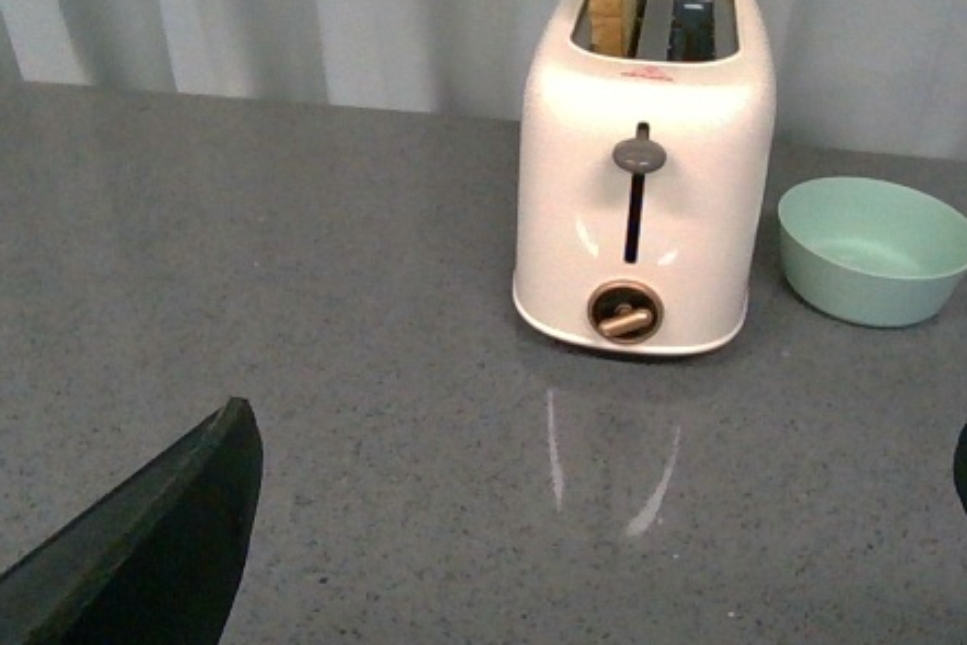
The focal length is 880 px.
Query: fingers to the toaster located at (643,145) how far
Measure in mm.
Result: 302 mm
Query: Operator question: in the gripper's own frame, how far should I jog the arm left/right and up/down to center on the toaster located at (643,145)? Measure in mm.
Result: right by 46 mm, down by 86 mm
